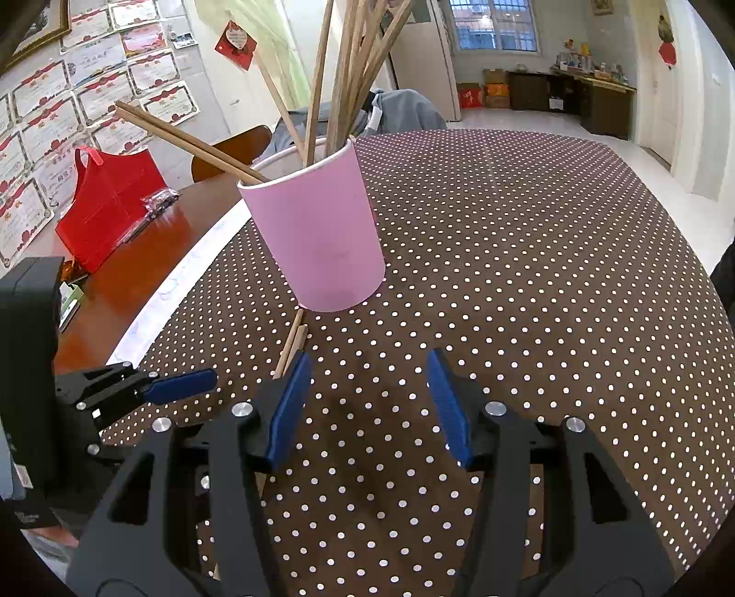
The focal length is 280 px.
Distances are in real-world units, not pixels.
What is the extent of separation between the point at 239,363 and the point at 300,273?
3.42 inches

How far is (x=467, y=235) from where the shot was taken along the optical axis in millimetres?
236

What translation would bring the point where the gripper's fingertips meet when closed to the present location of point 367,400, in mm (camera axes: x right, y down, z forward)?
(-2, 29, 27)

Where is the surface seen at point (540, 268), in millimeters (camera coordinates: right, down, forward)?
(130, -14, 189)

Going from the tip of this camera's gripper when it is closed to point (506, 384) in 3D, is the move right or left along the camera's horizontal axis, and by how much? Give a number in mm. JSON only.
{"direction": "right", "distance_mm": 76}

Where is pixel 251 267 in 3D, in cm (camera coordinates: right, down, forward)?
(-12.4, -2.0, 28.2)

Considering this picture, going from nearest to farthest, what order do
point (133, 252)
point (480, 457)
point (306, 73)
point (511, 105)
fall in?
point (480, 457) → point (133, 252) → point (306, 73) → point (511, 105)

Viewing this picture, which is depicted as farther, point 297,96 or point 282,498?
point 297,96

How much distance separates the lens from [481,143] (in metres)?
0.38

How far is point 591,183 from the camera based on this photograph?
250 mm

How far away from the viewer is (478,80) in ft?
9.11

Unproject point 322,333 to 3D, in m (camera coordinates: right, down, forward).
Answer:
(-0.033, 0.033, 0.198)

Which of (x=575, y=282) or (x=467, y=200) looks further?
(x=467, y=200)

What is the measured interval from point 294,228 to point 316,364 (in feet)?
0.29

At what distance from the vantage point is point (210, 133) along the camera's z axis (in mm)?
1107

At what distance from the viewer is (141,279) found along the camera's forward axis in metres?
0.35

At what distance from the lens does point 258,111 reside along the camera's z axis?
1.48 m

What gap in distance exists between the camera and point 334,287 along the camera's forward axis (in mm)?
195

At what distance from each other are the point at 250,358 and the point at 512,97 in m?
3.94

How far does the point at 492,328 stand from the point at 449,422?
102 millimetres

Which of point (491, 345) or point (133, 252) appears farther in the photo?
point (133, 252)

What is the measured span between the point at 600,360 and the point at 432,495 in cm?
12.8

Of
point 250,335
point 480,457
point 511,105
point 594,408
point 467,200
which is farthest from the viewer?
point 511,105

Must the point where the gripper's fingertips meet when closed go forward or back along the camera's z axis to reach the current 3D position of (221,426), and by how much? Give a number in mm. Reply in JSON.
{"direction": "back", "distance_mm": 61}

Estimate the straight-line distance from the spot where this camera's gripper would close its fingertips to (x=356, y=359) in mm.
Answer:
51

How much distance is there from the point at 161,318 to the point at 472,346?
0.32 metres

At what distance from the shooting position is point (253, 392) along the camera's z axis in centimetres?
17.4
